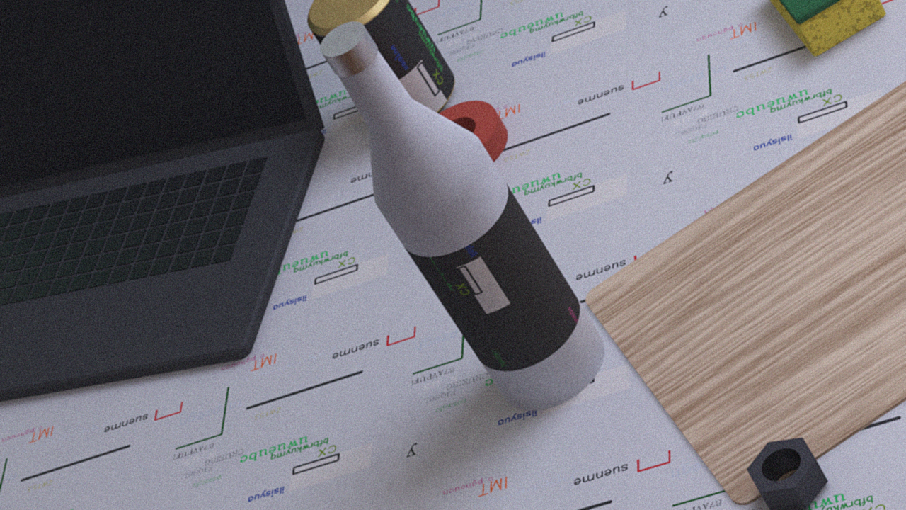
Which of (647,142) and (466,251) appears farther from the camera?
(647,142)

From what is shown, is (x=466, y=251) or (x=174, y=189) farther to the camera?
(x=174, y=189)

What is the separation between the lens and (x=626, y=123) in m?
1.908

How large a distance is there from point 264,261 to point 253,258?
0.012 metres

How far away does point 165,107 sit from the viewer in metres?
2.107

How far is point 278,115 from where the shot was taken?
6.788 feet

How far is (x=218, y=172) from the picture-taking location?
2078mm

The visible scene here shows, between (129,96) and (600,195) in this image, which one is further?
(129,96)

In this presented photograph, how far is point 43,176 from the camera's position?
217.6cm

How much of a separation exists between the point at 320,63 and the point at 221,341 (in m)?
0.315

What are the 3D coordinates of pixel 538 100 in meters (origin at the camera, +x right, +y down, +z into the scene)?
(0.064, -0.114, 1.975)

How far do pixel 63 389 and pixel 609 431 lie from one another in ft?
1.606

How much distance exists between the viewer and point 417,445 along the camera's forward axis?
5.798 feet

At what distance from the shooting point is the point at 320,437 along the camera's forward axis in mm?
1819

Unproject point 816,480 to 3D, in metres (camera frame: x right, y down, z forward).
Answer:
(0.214, 0.133, 1.567)

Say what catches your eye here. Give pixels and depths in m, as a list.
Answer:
- laptop (144,183): 2.115 m

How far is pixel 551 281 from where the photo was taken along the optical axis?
1693 mm

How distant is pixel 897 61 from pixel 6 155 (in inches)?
30.15
